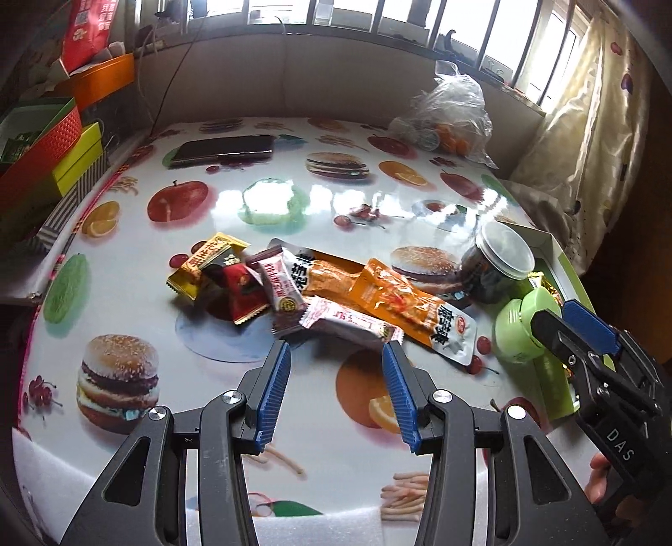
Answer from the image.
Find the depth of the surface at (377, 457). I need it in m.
Approx. 0.146 m.
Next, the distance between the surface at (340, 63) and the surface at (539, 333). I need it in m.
Approx. 0.583 m.
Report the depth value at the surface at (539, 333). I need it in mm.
Approx. 113 mm.
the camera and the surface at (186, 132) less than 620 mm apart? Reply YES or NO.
YES.
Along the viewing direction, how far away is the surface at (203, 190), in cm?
Approx. 27.6 cm.
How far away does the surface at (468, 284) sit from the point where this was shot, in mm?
Approx. 242 mm.
